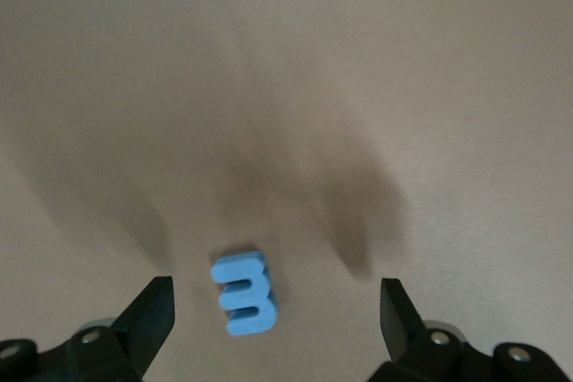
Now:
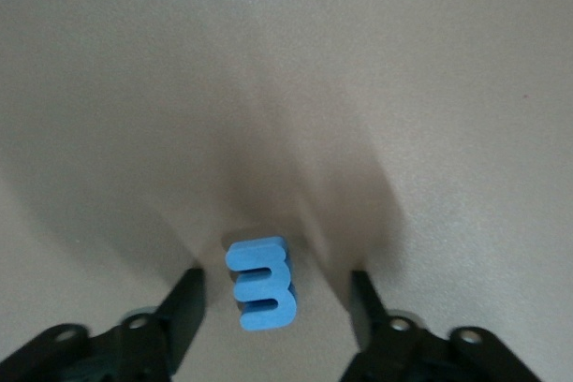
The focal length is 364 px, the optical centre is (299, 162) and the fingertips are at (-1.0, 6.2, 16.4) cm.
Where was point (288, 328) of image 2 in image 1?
[270, 332]
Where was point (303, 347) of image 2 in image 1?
[286, 351]
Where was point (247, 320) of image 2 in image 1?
[233, 326]
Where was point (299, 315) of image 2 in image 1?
[279, 320]
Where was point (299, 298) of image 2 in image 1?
[280, 304]
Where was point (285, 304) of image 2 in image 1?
[265, 311]
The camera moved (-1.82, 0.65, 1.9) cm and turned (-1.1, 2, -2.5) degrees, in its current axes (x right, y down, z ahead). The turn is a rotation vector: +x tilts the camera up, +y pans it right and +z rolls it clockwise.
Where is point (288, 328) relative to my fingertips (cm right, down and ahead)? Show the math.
In image 1: (270, 332)
Lens distortion: small
Without the rotation = (270, 332) rotated by (1.1, -2, 2.5) degrees = (250, 322)
Shift in x = 250 - 288 = -38 px
Pixels from centre = 250 - 299 = -49 px
Depth = (focal length · move right - pixels from centre · move ahead) / shift = (364 · (-1.82) - (-49) · 1.9) / (-38) = (-662.48 - (-93.1)) / (-38) = -569.38 / (-38) = 15.0 cm
Right of the camera = (x - centre x) · depth / focal length = (288 - 299) · 15.0 / 364 = -0.5 cm
Down from the camera = (y - centre y) · depth / focal length = (328 - 162) · 15.0 / 364 = 6.8 cm
From the fingertips = (right, down, depth) - fingertips = (-0.5, 6.8, 15.0) - (-1.0, 6.2, 16.4) = (0.5, 0.6, -1.4) cm
If I closed now, would that point be between the fingertips? yes
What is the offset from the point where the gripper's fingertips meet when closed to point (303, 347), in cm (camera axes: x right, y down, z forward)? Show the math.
In image 1: (286, 351)
Lens distortion: small
Without the rotation = (286, 351) rotated by (1.1, -2, 2.5) degrees = (265, 342)
Shift in x = 265 - 303 = -38 px
Pixels from centre = 265 - 299 = -34 px
Depth = (focal length · move right - pixels from centre · move ahead) / shift = (364 · (-1.82) - (-34) · 1.9) / (-38) = (-662.48 - (-64.6)) / (-38) = -597.88 / (-38) = 15.7 cm
Right of the camera = (x - centre x) · depth / focal length = (303 - 299) · 15.7 / 364 = 0.2 cm
Down from the camera = (y - centre y) · depth / focal length = (347 - 162) · 15.7 / 364 = 8.0 cm
From the fingertips = (right, down, depth) - fingertips = (0.2, 8.0, 15.7) - (-1.0, 6.2, 16.4) = (1.2, 1.8, -0.7) cm
If I closed now, would that point be between the fingertips? maybe
